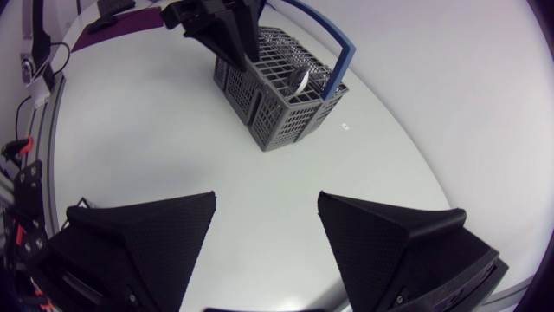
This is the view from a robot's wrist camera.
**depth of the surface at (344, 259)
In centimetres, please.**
7.1cm.

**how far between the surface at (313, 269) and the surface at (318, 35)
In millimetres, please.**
804mm.

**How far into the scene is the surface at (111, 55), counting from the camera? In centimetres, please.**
35.8cm.

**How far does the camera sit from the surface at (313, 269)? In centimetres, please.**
24.8cm.

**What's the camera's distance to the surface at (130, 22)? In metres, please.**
0.461m.

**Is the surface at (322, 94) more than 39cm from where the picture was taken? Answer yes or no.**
No.

